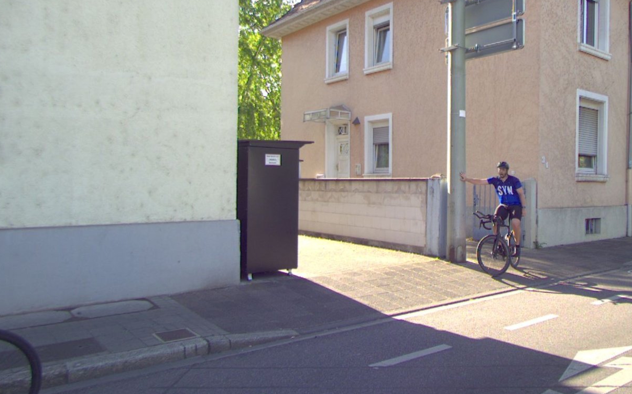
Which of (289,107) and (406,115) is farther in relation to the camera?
(289,107)

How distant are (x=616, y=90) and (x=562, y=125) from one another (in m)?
3.07

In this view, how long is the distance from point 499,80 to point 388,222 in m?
4.76

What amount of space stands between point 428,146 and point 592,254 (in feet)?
17.5

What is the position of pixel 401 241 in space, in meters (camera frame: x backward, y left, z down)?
(-10.58, -1.76, 0.90)

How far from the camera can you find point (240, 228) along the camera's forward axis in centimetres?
735

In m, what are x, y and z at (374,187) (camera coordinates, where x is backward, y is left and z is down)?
(-11.28, -1.29, -0.20)

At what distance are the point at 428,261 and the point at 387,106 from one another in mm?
7848

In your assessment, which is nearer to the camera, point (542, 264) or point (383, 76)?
point (542, 264)

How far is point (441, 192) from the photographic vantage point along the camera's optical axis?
971cm

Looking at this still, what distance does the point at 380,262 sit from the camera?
889 cm

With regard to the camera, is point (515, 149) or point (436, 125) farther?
point (436, 125)

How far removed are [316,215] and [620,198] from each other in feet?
28.4

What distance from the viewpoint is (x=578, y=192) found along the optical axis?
1264 centimetres

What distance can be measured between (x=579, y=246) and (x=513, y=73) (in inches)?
168

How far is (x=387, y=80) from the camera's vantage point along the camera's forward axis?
1590 cm

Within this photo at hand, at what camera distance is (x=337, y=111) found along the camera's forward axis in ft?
59.3

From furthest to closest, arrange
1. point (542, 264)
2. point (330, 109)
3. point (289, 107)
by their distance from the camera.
point (289, 107)
point (330, 109)
point (542, 264)

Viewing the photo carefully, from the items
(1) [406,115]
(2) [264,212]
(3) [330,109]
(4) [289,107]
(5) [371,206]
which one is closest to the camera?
(2) [264,212]

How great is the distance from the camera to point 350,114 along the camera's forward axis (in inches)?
684

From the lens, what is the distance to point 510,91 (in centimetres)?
1229

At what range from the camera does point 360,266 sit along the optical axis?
8605 millimetres

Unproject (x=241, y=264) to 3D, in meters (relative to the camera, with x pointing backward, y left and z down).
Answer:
(-7.44, 1.02, 0.91)
